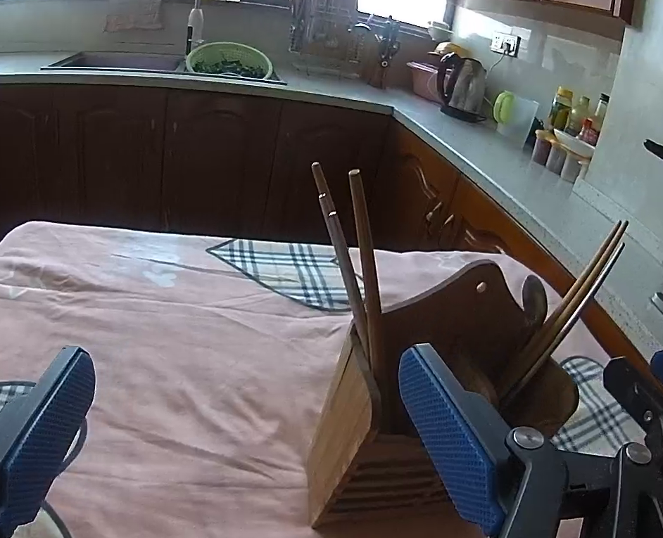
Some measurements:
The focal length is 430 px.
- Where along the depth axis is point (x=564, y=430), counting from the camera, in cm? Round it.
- 40 cm
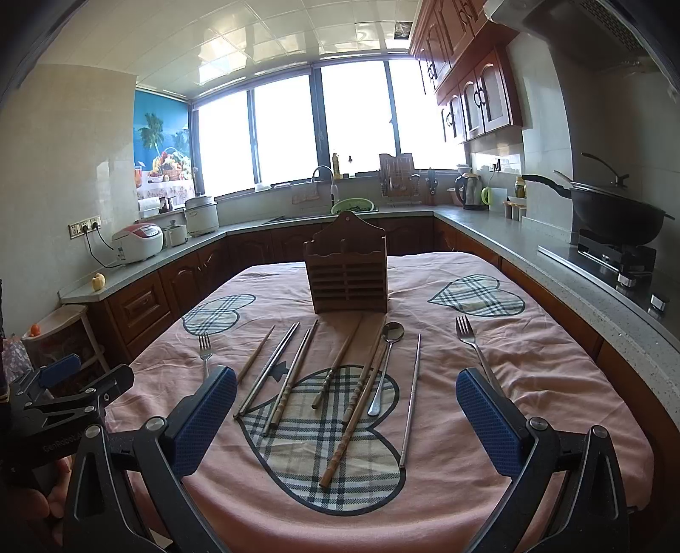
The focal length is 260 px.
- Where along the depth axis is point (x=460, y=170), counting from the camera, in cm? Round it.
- 177 cm
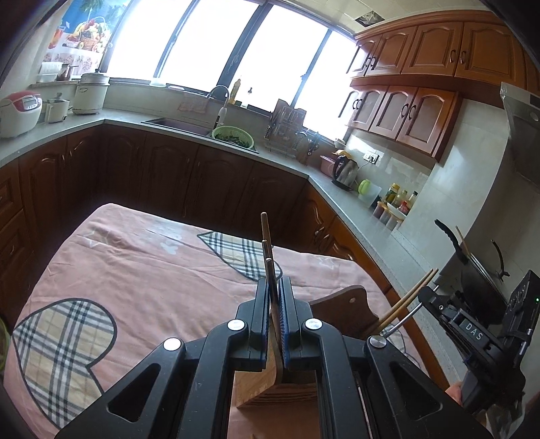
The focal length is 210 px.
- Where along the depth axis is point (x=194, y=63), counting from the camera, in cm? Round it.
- 131 cm
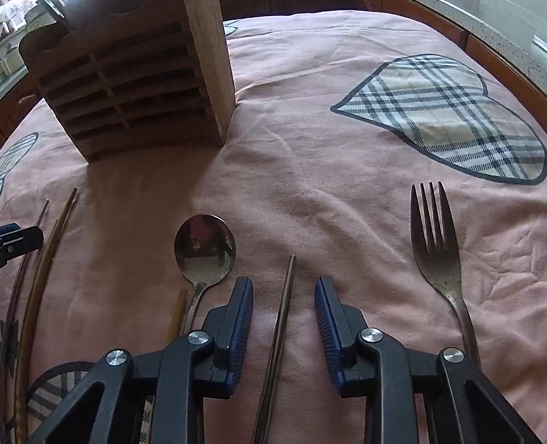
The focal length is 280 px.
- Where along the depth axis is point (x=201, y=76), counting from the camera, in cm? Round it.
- 14 cm
